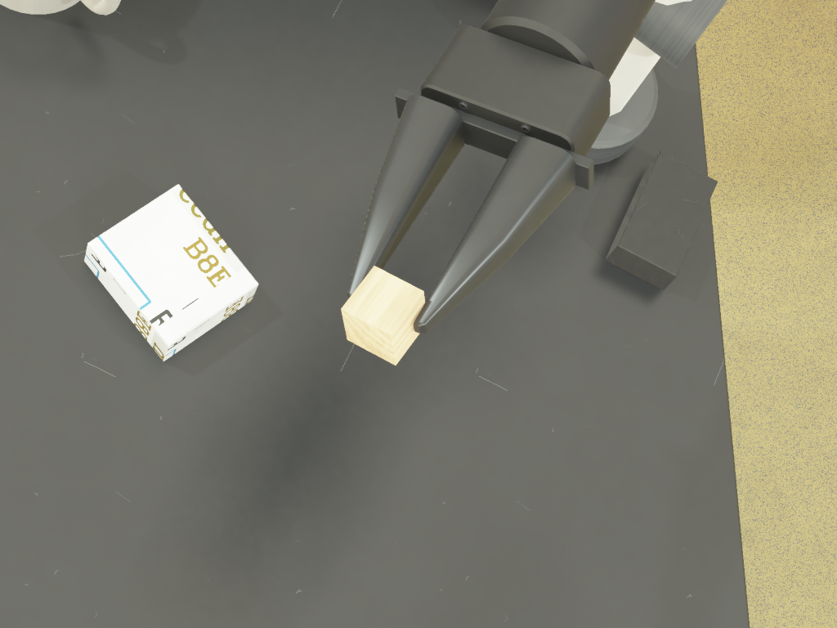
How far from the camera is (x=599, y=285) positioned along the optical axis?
1335 mm

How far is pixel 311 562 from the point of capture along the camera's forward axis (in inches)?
48.29

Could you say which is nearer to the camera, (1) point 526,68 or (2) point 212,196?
(1) point 526,68

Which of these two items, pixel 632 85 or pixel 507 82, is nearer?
pixel 507 82

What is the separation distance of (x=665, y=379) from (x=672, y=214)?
0.359 ft

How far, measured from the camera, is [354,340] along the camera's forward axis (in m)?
0.951

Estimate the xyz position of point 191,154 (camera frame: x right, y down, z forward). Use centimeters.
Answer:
(-14.7, -10.3, 130.0)

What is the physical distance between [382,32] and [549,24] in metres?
0.391

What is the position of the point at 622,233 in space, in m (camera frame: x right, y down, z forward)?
(0.134, -0.053, 1.324)

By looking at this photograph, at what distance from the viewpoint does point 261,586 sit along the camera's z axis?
1214 mm

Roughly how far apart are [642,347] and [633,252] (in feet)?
0.208

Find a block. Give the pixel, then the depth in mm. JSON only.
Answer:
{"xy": [382, 315], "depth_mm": 928}

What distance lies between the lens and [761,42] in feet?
8.138

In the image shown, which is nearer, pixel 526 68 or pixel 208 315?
pixel 526 68

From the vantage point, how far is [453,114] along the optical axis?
0.984 m

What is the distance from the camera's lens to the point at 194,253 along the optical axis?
1.243 metres

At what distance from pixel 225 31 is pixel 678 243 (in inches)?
13.06

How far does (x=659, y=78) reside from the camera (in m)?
1.400
